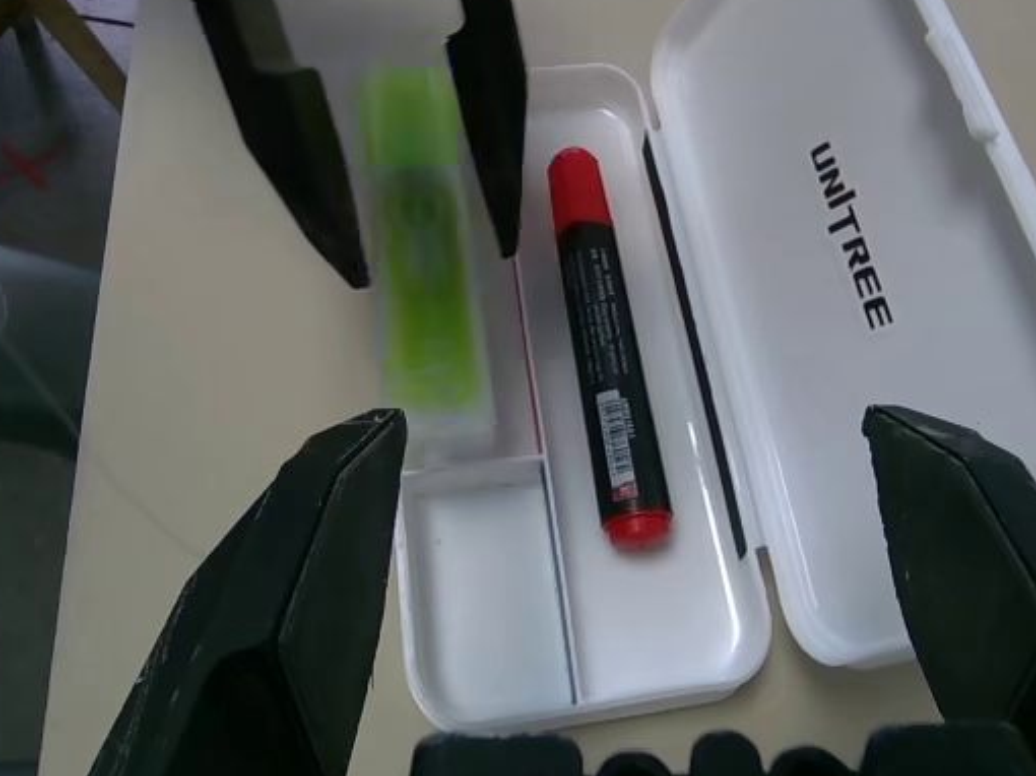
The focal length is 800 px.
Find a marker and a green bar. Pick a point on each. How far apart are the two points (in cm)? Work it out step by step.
Marker: pixel (612, 362), depth ≈ 21.3 cm
Green bar: pixel (429, 291), depth ≈ 20.0 cm
Difference across the image ≈ 4.9 cm
Depth difference = 21.3 − 20.0 = 1.3 cm
Straight-line distance = √(difference across the image² + depth difference²) = √(4.9² + 1.3²) = 5.1 cm
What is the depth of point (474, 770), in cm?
6.1
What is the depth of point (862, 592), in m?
0.179
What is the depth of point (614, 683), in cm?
19.0
